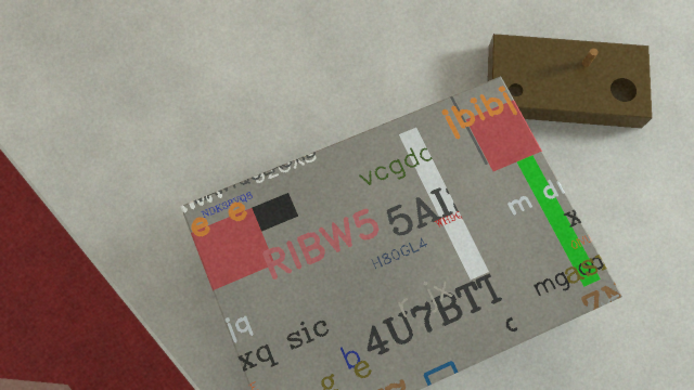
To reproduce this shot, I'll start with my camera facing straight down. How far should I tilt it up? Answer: about 17 deg
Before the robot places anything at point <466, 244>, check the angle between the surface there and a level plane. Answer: about 0 deg
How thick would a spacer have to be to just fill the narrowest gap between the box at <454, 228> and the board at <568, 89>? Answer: about 0.9 centimeters
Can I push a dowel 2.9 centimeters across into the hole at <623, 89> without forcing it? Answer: no
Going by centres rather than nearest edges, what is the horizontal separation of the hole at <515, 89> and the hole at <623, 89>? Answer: about 5.7 centimeters
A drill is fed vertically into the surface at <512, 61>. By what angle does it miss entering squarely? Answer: about 0 deg
